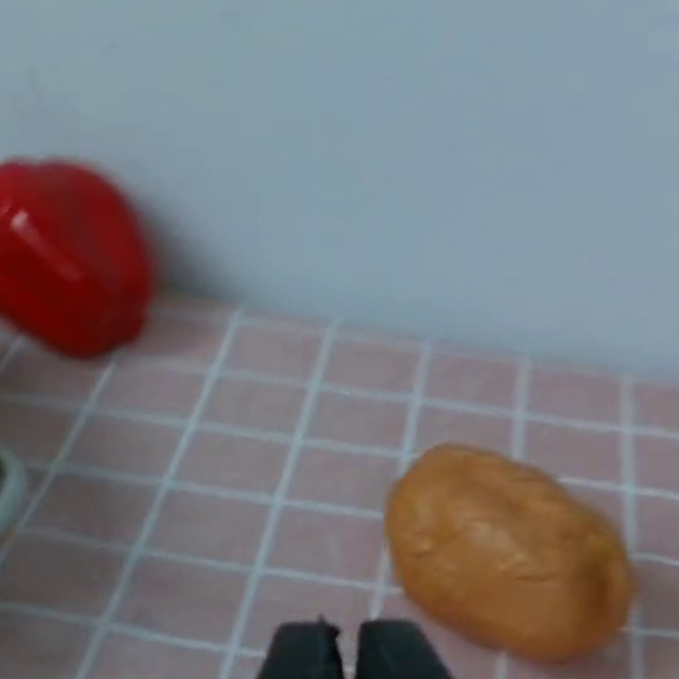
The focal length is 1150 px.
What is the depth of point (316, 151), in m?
0.486
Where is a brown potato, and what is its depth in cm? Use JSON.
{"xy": [504, 550], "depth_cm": 35.1}
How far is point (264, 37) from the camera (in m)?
0.457
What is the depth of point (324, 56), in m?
0.457
